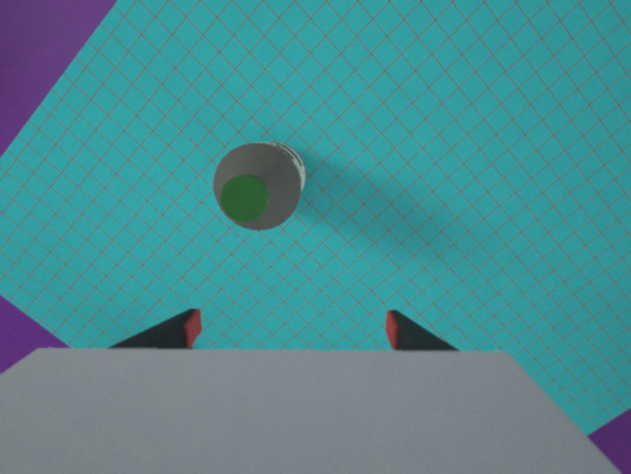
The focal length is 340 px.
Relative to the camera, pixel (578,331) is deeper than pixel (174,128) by 6 cm.
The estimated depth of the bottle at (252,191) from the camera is 22 cm.
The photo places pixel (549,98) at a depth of 36 cm.
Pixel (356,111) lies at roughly 36 cm from the camera.
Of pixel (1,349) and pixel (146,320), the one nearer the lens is pixel (146,320).
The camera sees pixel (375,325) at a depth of 43 cm.
